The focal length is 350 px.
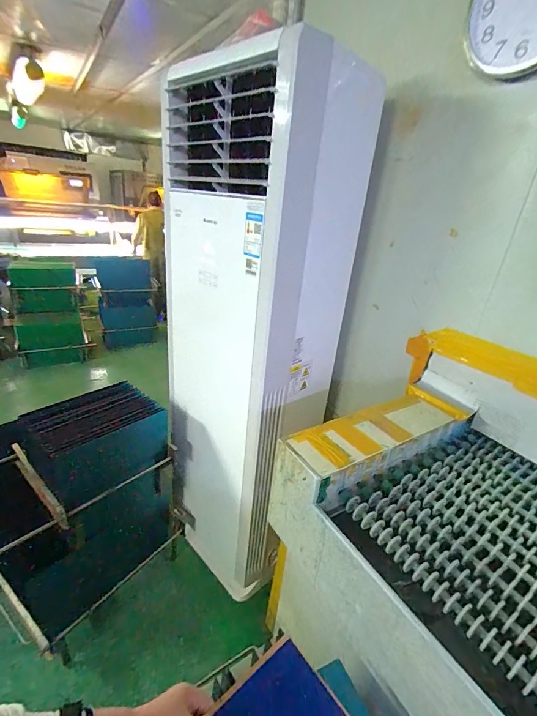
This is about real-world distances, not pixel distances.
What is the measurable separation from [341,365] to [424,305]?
0.42 metres

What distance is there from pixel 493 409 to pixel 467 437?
4.65 inches

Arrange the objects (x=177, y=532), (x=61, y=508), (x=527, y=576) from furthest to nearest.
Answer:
(x=177, y=532)
(x=61, y=508)
(x=527, y=576)

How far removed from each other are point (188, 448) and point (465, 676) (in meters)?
1.32

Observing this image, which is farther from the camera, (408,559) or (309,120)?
(309,120)

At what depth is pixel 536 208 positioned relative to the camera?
0.81 meters

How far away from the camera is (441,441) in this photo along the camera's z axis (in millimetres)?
999

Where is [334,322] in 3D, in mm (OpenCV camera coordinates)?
(231, -123, 1205)

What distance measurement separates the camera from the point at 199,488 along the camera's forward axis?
1.66 meters

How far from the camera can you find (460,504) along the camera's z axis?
0.78m

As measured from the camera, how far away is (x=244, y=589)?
151.0cm

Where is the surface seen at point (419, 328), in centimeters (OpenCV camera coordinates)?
(48.9, -9.6, 111.6)

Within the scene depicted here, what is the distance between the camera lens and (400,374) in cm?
118.2

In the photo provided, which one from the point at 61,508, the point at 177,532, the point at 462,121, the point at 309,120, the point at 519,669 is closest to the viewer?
the point at 519,669

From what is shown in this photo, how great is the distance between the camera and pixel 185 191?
1165mm

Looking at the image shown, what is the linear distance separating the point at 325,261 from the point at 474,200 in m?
0.42

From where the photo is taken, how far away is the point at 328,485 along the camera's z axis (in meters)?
0.74

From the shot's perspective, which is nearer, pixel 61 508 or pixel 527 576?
pixel 527 576

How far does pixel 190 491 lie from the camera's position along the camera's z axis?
1.67 meters

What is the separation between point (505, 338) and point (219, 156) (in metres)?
0.96

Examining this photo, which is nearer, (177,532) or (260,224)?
(260,224)

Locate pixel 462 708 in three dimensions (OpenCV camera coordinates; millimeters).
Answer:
(272, 491, 484)

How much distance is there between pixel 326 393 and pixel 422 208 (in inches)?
27.21
